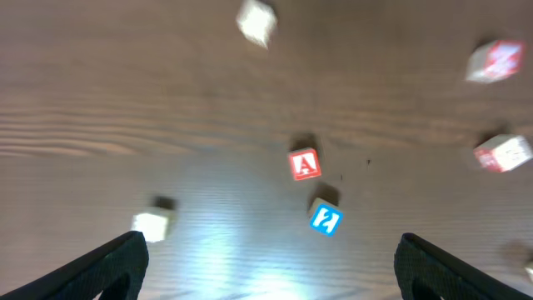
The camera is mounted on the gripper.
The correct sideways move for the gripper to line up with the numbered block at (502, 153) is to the right.
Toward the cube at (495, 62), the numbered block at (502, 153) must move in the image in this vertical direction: up.
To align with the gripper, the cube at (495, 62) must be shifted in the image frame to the left.
